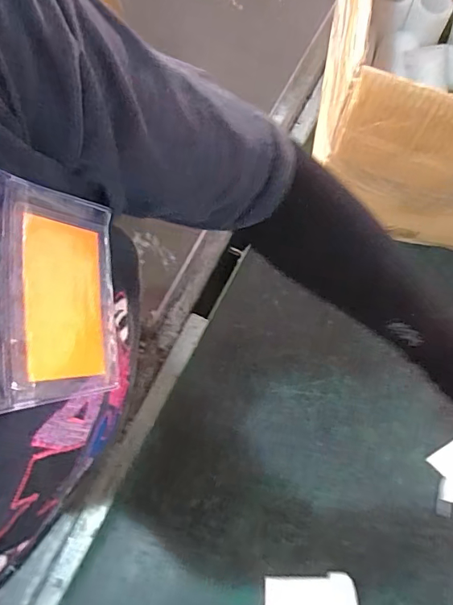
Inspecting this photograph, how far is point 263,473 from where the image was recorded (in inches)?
26.63

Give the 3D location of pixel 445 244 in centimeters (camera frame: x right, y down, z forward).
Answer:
(35.0, -9.4, 71.9)

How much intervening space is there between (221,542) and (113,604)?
6.16 inches

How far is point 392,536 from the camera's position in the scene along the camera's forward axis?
25.44 inches

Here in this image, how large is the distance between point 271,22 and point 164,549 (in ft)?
6.292

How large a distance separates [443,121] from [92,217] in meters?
0.370

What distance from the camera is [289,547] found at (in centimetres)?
64.9

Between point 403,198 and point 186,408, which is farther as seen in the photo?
point 186,408

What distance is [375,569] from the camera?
2.093ft

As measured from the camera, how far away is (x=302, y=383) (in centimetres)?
69.8

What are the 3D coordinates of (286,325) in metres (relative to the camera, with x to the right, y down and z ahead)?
(0.096, 0.031, 0.715)

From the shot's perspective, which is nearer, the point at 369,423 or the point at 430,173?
the point at 430,173

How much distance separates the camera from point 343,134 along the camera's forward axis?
517 mm

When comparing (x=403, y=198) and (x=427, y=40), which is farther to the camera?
(x=427, y=40)

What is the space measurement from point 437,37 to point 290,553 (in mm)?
849

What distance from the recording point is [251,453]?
683 mm

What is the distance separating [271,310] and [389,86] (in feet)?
1.216

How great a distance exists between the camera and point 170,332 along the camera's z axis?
73.1 centimetres

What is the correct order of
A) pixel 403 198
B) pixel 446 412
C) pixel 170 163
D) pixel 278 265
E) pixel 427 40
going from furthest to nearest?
pixel 427 40, pixel 446 412, pixel 403 198, pixel 278 265, pixel 170 163

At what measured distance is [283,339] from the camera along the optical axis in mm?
712

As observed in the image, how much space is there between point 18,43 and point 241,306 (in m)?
0.563

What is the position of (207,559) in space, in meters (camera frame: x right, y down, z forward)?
(-0.021, 0.337, 0.647)

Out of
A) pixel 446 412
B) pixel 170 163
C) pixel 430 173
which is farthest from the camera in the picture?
pixel 446 412
